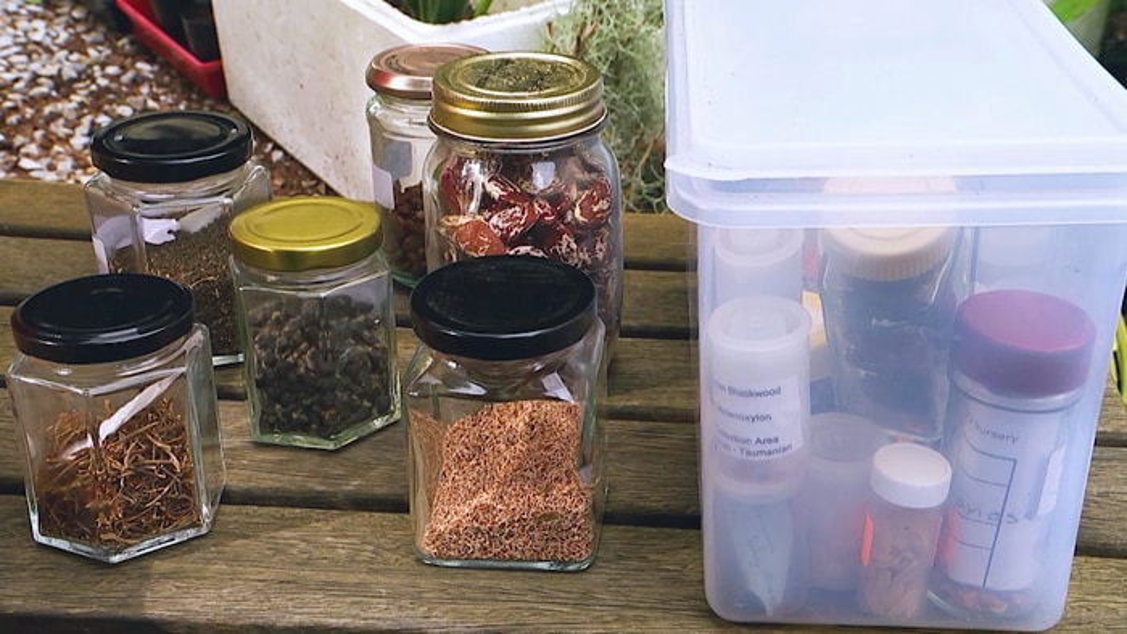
dist the glass jar at (504,417) to the plastic vial at (1008,444)?
Answer:
15.9 centimeters
Could you estimate how far the jar filled with dried red berry at (524,168) is from the camera?
Answer:
70.4 centimeters
Quick one: depth of the glass jar at (504,417)?
Answer:
63.6 centimeters
Distance from camera to the spot at (834,66): does it exceed 30 centimeters?
Answer:
yep
Which sits closer to the camera, the plastic vial at (1008,444) or the hexagonal glass jar at (314,322), in this frame?
Answer:
the plastic vial
